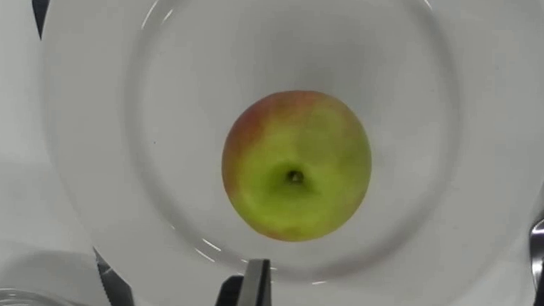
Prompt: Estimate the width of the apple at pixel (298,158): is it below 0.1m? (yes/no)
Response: yes

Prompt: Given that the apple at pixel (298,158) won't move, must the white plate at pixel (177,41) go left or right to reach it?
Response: right

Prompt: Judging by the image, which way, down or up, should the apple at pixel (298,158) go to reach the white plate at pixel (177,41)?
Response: up

